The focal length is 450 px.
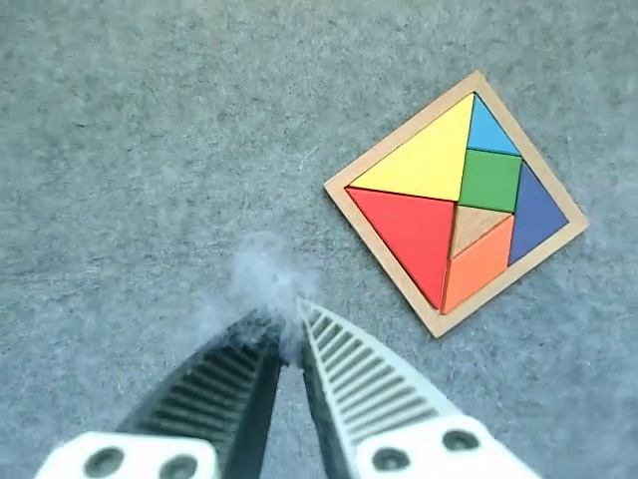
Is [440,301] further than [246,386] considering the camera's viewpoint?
Yes

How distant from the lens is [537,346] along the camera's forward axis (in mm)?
278

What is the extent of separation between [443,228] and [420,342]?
0.237 feet

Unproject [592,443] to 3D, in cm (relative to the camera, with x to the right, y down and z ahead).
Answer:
(17.1, 12.7, 28.0)

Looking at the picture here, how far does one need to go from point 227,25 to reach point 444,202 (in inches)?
6.56

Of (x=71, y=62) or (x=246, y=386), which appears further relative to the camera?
(x=71, y=62)

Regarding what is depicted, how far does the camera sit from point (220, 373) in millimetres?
98

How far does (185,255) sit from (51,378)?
0.115 meters

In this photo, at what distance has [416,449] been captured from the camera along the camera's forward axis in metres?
0.073

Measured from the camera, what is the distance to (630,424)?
0.918 feet

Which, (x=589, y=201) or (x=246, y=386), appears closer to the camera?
(x=246, y=386)

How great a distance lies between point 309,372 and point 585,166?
240 mm

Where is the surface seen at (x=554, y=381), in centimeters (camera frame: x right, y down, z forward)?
(14.6, 8.7, 27.9)

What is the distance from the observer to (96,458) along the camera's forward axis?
0.236 ft

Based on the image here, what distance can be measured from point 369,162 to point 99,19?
184 millimetres

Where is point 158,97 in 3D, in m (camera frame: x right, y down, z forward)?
(-0.098, -0.087, 0.276)

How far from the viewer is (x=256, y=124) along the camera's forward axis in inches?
10.97

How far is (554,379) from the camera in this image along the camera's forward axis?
10.98 inches

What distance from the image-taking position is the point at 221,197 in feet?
0.915

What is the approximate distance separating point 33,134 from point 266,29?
0.156 metres

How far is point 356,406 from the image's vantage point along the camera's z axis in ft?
0.292
